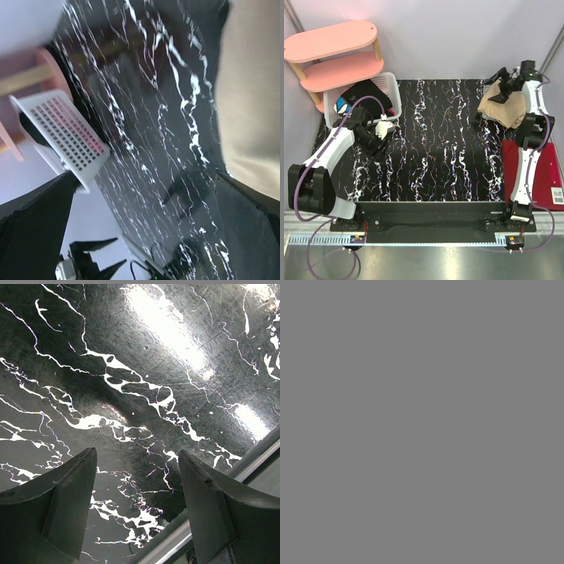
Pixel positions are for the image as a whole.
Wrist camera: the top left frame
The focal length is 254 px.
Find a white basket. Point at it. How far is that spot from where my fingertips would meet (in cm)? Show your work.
Where the fingertips would meet: at (142, 174), depth ≈ 14.9 cm
White basket: at (63, 142), depth ≈ 52.8 cm
Ahead = object depth - fingertip depth = 52.8 - 14.9 = 37.9 cm
Right of the fingertips ≈ -17.2 cm
Down from the fingertips ≈ -1.8 cm
Distance = √(ahead² + right² + down²) = √(37.9² + (-17.2)² + (-1.8)²) = 41.7 cm
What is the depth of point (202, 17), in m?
0.208
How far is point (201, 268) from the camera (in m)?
0.487
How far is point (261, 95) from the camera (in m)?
0.181
